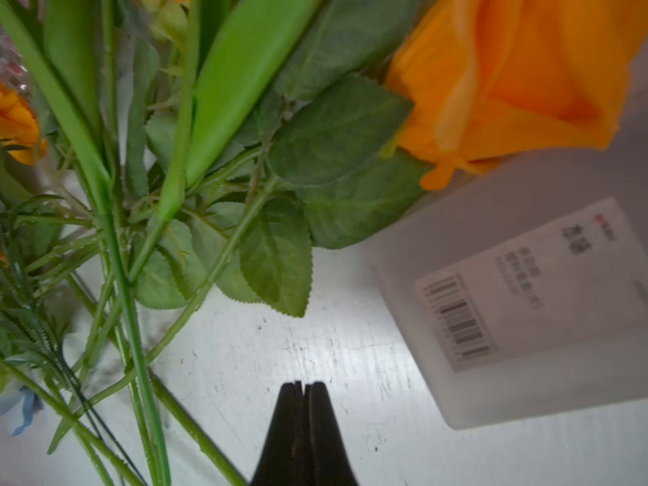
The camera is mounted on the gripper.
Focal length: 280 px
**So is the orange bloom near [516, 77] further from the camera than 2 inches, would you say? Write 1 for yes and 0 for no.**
1

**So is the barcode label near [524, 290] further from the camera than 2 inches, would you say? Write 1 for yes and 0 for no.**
1

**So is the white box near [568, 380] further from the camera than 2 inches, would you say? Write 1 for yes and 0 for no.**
1

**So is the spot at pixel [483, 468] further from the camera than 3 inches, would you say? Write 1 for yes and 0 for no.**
1

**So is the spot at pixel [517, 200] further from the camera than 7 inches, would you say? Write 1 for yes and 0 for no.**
0

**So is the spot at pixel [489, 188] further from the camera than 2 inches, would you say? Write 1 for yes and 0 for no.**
1

